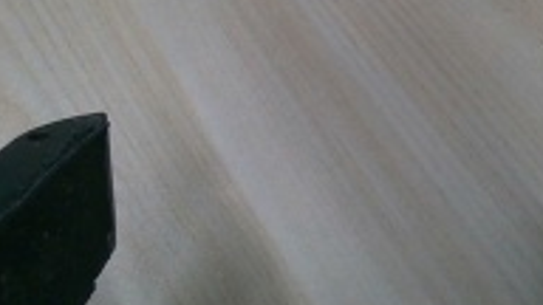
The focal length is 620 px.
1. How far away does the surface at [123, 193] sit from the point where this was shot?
About 12.7cm from the camera.
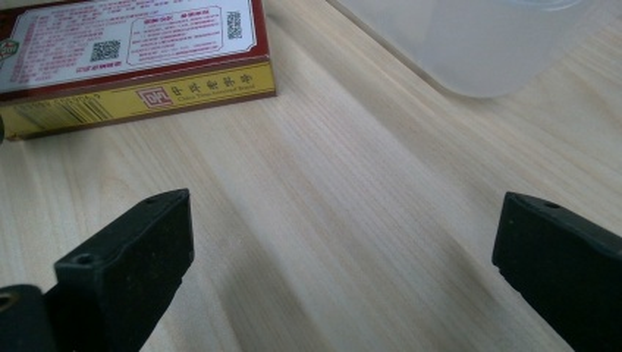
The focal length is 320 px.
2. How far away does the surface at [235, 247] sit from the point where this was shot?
About 11.3cm from the camera.
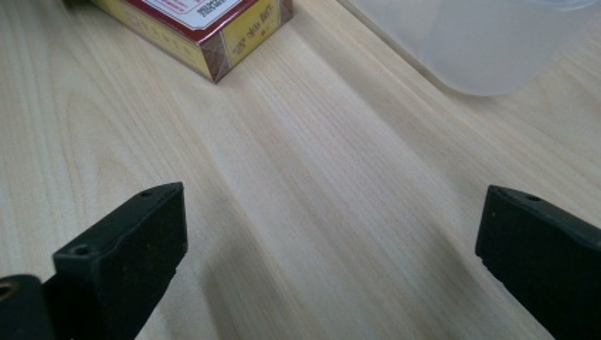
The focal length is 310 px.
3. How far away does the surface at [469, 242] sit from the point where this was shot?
About 10.6cm from the camera.
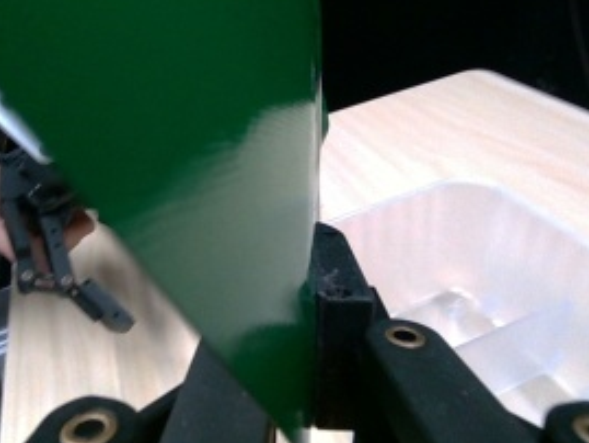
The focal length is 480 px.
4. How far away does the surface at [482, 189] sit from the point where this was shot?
About 29.8cm from the camera.
